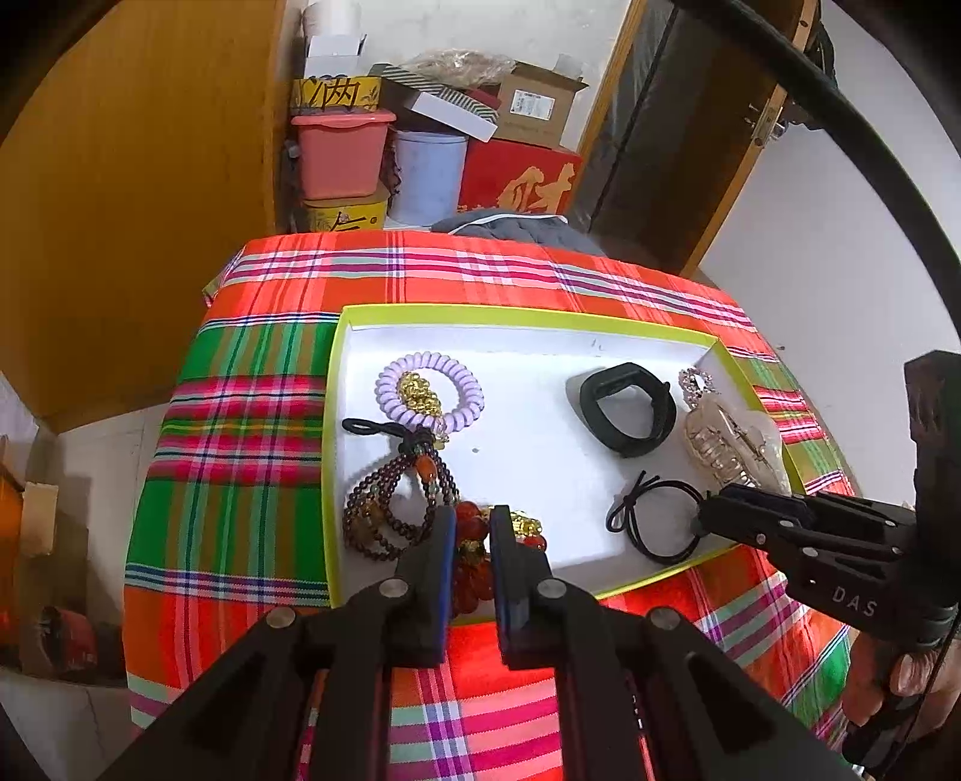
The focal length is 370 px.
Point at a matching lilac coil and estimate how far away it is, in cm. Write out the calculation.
Location: (458, 419)
Opposite edges: (376, 382), (483, 401)
Apparent size = √((483 − 376)² + (401 − 382)²) = 109 px
Actual size ≈ 5.7 cm
Depth = focal length × actual size / apparent size = 370 × 5.7 / 109 = 19.3 cm
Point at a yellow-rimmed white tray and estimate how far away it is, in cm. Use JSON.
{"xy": [528, 454], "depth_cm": 18.4}
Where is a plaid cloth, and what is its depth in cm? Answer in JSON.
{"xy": [225, 543], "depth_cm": 12.4}
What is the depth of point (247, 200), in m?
0.419
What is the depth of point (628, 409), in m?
0.219
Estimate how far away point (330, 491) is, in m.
0.122
